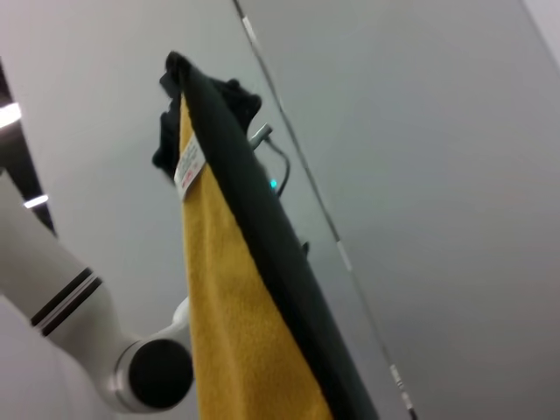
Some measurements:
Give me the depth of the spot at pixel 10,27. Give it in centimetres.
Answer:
About 90.9cm.
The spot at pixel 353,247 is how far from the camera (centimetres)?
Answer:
About 76.1cm.
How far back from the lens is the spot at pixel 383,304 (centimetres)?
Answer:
About 73.7cm.
